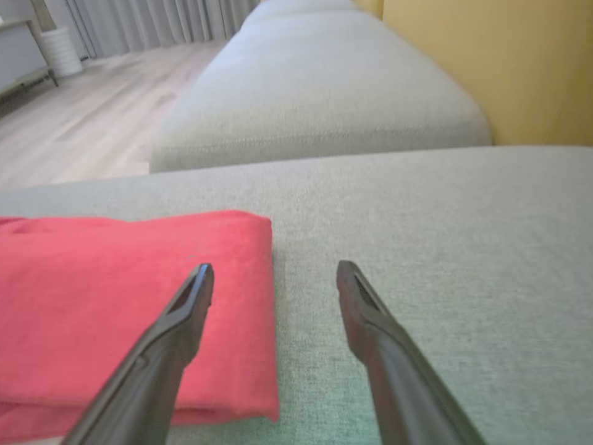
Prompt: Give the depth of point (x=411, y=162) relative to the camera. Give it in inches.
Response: Roughly 12.2 in.

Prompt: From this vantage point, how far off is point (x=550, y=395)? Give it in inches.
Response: Roughly 5.1 in.

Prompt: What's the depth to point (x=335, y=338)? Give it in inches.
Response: Roughly 6.0 in.

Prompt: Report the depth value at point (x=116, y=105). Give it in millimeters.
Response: Roughly 1778 mm.

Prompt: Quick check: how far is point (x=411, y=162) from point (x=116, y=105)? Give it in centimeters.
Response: Roughly 199.3 cm.

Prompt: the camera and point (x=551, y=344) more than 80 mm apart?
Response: Yes.

